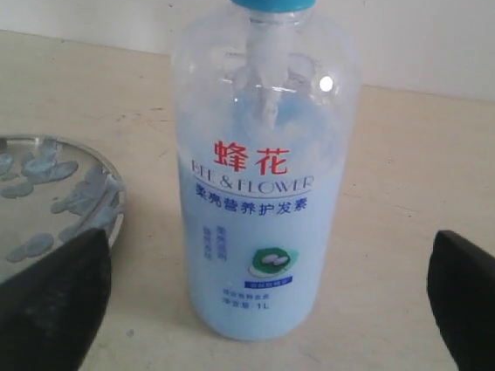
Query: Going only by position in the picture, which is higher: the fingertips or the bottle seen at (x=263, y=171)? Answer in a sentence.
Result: The bottle seen at (x=263, y=171) is higher in the picture.
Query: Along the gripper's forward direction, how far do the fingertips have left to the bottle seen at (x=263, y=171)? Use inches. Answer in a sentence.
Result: The axial distance from the jaws to the bottle seen at (x=263, y=171) is 2.3in.
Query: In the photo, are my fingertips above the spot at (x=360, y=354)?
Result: Yes.
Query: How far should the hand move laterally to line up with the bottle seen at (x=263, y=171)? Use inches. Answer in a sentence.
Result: The TCP must translate sideways to align with the bottle seen at (x=263, y=171), by 0.2in to the left.
